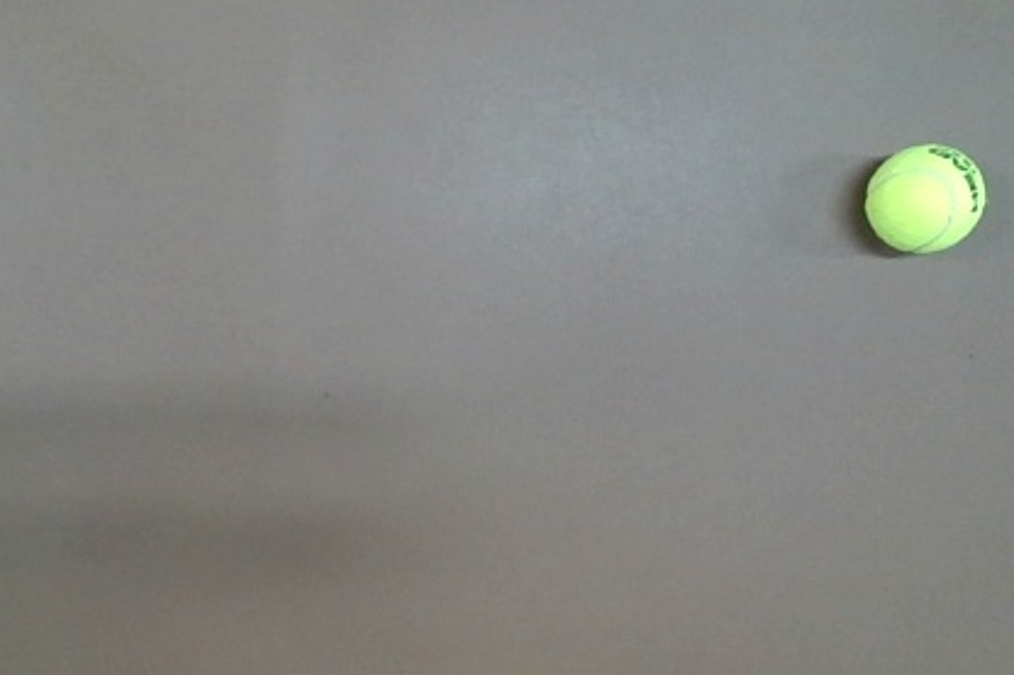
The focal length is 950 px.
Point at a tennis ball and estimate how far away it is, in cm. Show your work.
Pixel: (925, 205)
Edge pixels: (926, 144), (926, 252)
Size in the image = 252 - 144 = 108 px
Actual size ≈ 6.5 cm
Depth = focal length * actual size / size in the image = 950 * 6.5 / 108 = 57.2 cm
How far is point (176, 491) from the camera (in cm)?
66.5
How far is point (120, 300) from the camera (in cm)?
64.8
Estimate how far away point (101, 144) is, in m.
0.63
